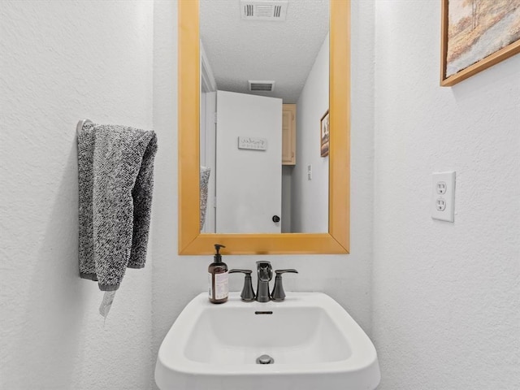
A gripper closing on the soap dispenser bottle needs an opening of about 6.2 cm.
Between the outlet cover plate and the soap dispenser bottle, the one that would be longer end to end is the soap dispenser bottle.
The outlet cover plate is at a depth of 90.6 cm.
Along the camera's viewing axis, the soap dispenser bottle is 117.8 cm out.
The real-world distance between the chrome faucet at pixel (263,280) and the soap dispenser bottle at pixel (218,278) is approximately 15.0 cm.
